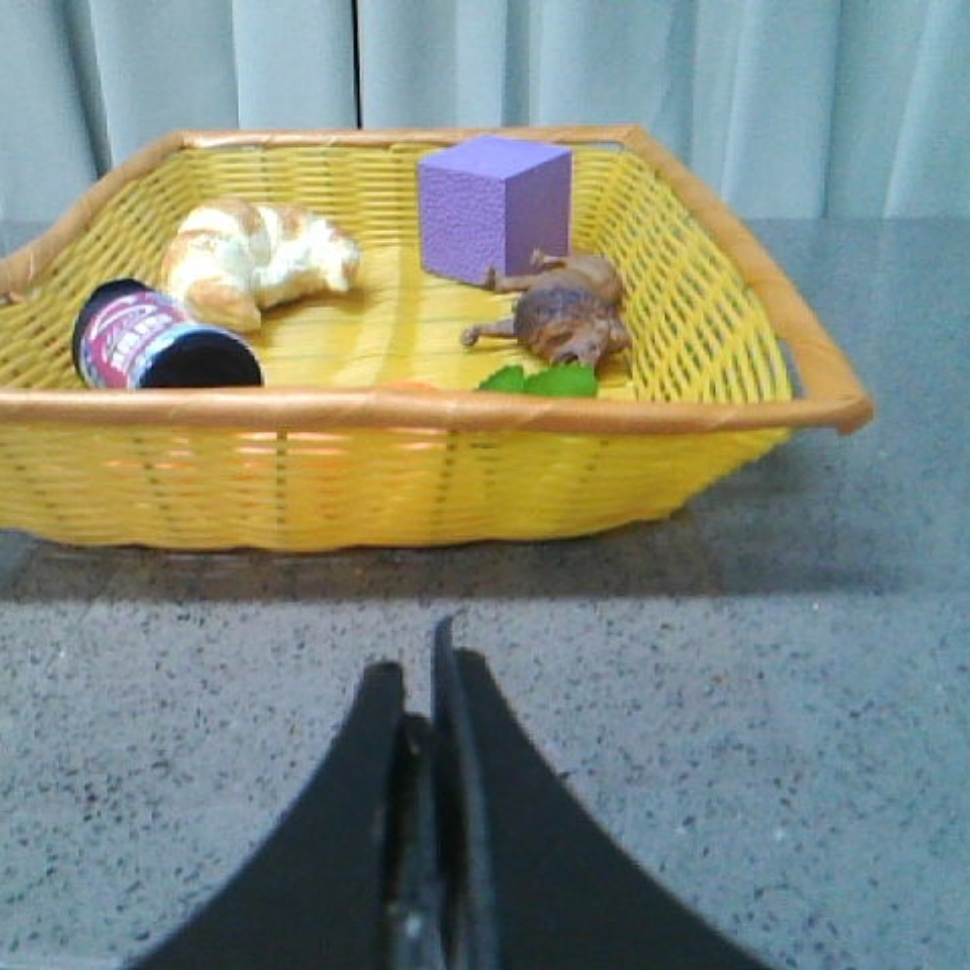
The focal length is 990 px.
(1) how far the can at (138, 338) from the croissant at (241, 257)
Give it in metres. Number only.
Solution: 0.142
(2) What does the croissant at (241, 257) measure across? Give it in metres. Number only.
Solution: 0.092
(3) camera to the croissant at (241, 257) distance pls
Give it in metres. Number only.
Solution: 0.480
